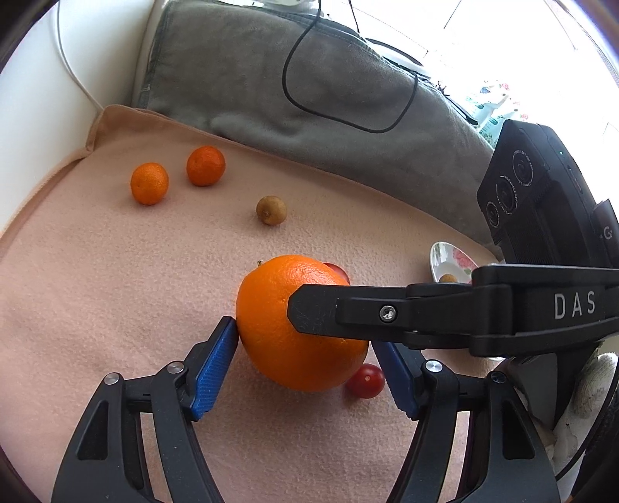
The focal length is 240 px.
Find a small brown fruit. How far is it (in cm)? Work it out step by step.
Location: (271, 210)
Edge pixels: (255, 210), (287, 210)
Size in the image = 287 − 255 = 32 px
Physical size ≈ 2.8 cm
Depth = focal length × physical size / size in the image = 240 × 2.8 / 32 = 21.0 cm
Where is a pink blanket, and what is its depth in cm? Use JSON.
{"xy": [115, 290], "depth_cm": 11.8}
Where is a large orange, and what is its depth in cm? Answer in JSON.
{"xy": [279, 302], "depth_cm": 9.9}
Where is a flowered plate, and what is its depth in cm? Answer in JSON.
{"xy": [450, 259], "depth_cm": 29.3}
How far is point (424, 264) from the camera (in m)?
0.290
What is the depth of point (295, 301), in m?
0.088
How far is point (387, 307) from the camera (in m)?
0.067
